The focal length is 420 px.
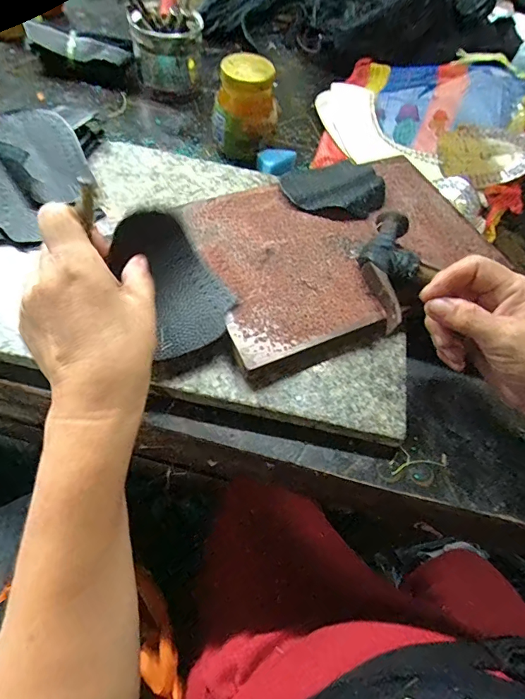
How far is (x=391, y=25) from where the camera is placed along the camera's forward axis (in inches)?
22.53

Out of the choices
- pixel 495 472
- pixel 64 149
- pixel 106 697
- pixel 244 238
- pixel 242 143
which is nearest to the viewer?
pixel 106 697

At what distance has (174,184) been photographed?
428 mm

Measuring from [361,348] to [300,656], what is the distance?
0.898 ft

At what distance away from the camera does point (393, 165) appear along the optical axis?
1.481 ft

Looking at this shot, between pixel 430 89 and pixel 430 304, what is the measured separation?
1.363 ft

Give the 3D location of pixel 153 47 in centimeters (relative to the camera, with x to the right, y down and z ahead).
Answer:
(-13.1, -36.4, 50.3)

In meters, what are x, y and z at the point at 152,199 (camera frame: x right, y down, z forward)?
(-0.109, -0.149, 0.413)

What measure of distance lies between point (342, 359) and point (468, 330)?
0.098m

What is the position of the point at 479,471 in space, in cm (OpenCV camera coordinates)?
(16.9, 9.5, 32.3)

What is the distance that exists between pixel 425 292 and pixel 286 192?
0.599ft

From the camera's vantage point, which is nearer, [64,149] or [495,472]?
[495,472]

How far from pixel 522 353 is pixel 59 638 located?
0.310 metres

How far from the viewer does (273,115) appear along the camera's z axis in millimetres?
457

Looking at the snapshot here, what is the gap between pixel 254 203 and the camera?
0.396 metres

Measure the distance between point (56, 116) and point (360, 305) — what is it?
35.7cm

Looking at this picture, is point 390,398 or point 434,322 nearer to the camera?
point 434,322

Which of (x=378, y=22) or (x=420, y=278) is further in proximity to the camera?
(x=378, y=22)

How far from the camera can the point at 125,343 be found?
0.754 feet

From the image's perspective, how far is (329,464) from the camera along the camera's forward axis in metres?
0.315

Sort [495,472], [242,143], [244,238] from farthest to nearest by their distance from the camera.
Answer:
[242,143] → [244,238] → [495,472]

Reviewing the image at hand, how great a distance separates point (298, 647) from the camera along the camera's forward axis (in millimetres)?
369

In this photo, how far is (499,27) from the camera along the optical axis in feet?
2.272
